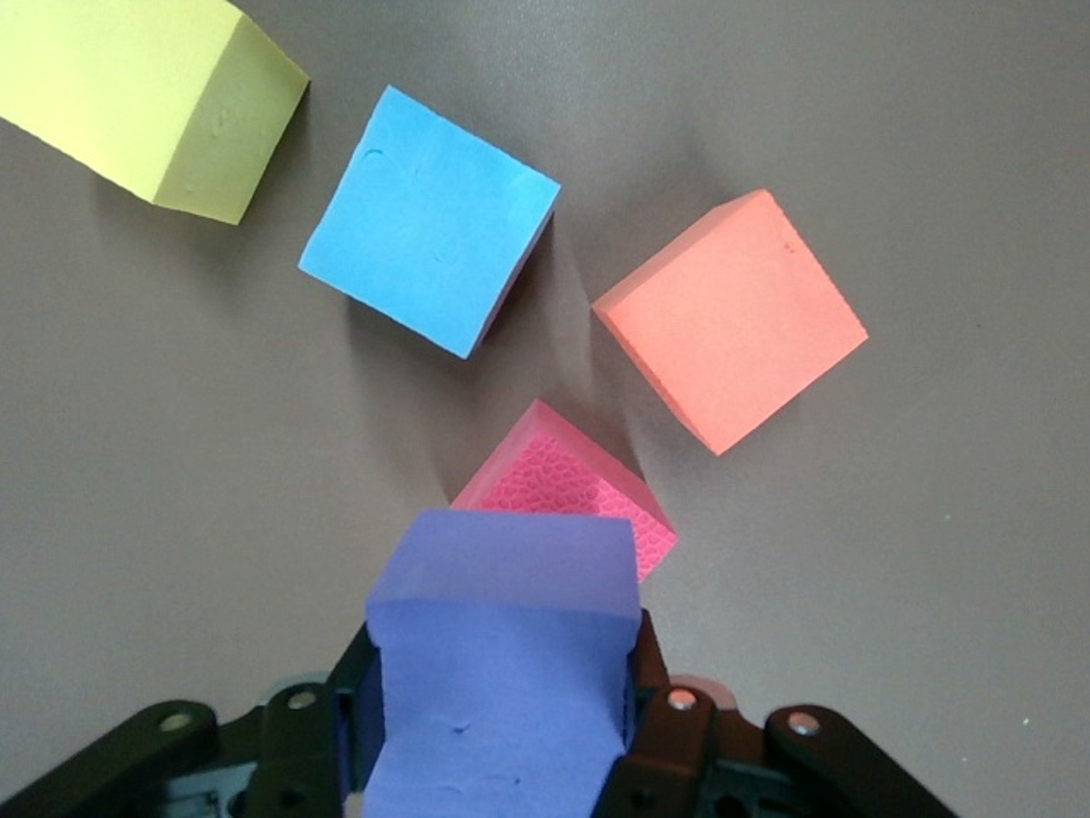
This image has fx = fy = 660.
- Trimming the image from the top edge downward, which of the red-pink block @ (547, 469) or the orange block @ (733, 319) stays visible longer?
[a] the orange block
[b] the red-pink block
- [b]
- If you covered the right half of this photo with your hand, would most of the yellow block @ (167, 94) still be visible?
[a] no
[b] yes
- [b]
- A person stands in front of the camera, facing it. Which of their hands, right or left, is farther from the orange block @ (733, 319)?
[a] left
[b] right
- [b]
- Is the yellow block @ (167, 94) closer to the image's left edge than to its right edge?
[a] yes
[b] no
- [a]
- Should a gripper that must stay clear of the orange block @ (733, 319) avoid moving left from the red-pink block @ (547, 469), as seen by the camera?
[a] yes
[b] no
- [b]
